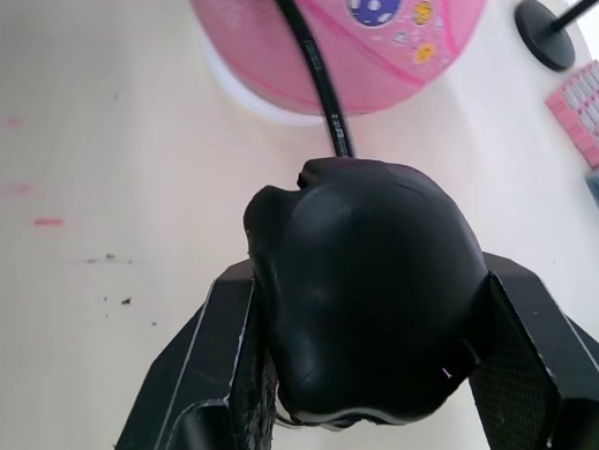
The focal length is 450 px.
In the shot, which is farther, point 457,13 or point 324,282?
point 457,13

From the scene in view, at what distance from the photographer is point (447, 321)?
6.9 cm

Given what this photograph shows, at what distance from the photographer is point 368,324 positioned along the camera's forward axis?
6.8 cm

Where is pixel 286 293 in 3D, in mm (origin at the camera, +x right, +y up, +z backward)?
(-2, -10, -68)

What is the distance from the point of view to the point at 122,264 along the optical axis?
22.7cm

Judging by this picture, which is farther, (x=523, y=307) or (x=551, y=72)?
(x=551, y=72)

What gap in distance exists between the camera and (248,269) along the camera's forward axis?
82mm

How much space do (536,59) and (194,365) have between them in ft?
1.940

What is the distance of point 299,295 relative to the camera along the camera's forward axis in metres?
0.068

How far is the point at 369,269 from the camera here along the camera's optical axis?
7.0cm

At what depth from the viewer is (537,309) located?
0.214 feet

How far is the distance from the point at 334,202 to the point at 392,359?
0.026 meters

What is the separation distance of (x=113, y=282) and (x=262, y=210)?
17.2cm

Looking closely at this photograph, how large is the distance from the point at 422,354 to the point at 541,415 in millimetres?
18

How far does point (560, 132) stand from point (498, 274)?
501 mm

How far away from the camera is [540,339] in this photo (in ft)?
0.199

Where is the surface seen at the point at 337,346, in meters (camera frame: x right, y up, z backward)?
(0.006, -0.018, -0.067)

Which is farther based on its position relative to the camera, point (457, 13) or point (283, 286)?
point (457, 13)

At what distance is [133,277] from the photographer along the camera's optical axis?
0.227 metres

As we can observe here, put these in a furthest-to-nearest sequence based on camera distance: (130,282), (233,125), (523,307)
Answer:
(233,125), (130,282), (523,307)

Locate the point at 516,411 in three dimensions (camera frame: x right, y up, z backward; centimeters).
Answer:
(3.2, -2.8, -6.4)

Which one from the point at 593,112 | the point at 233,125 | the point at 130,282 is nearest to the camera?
the point at 130,282

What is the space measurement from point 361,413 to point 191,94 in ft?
0.833
